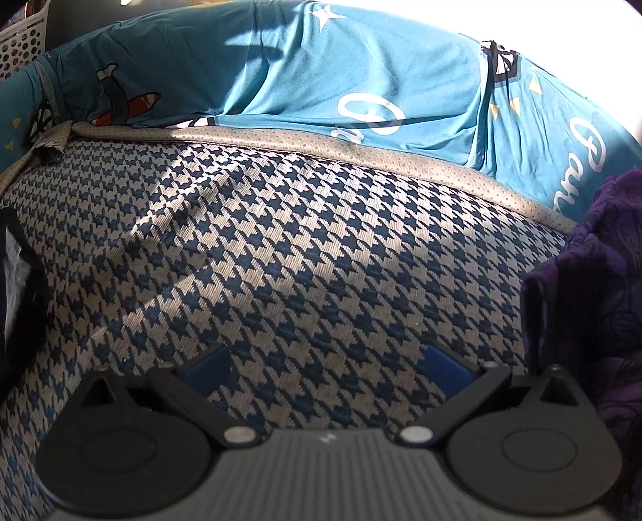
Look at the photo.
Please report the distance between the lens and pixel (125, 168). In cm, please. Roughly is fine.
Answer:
27 cm.
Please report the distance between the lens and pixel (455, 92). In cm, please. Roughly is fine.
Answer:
27 cm.
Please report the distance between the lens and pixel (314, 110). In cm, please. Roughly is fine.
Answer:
31 cm.
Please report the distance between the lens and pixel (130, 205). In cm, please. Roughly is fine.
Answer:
24 cm.
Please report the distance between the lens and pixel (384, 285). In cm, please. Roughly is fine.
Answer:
23 cm.
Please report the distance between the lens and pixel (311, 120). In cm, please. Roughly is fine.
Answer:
31 cm.
